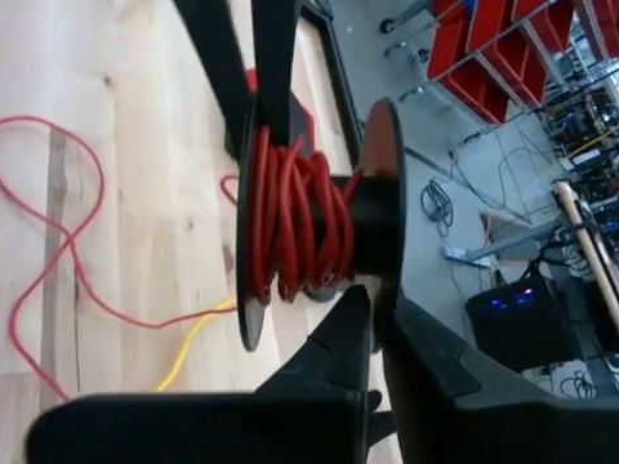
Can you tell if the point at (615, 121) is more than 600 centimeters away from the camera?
No
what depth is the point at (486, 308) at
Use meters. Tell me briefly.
The depth of the point at (486, 308) is 2.418 meters.
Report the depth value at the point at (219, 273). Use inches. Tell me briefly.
The estimated depth of the point at (219, 273) from the camera is 13.9 inches.
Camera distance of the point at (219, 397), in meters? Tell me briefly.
Seen from the camera, the point at (219, 397) lies at a depth of 0.036 meters.
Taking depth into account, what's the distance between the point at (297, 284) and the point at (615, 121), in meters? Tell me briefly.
distance from the point at (297, 284) to the point at (615, 121) is roughly 5.553 meters
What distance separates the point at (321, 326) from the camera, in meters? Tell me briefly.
Relative to the camera, the point at (321, 326) sits at a depth of 0.081 meters.
